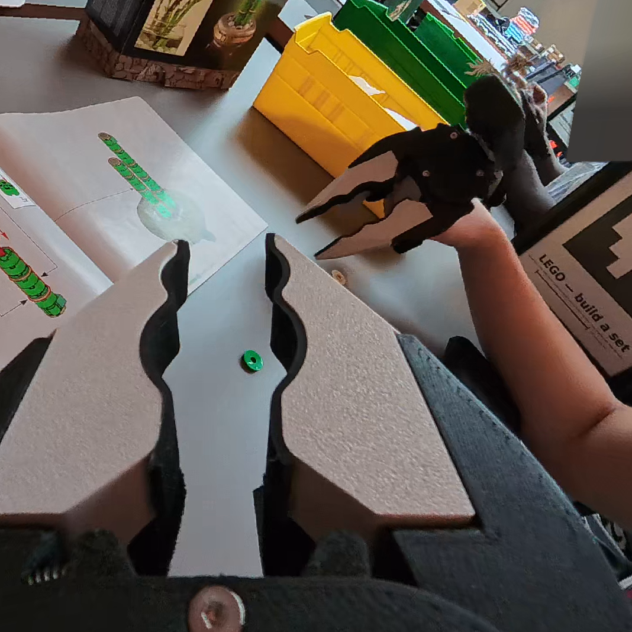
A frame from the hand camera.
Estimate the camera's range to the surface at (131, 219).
Close to 323 mm.
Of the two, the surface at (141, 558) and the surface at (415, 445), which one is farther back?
The surface at (141, 558), by depth.
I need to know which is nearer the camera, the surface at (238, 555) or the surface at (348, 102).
The surface at (238, 555) is the nearer one.
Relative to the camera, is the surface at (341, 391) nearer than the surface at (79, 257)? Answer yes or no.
yes
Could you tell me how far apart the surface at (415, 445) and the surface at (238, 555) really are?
Straight line: 210 mm.
